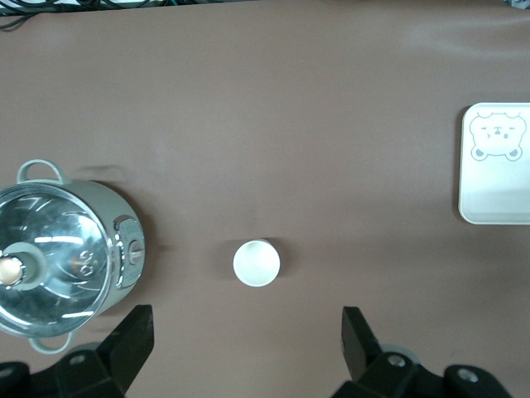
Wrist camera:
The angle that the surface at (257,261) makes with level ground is 6 degrees.
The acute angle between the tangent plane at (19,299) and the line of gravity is 41 degrees.
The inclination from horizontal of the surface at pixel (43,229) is 14 degrees.
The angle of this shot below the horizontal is 87 degrees.
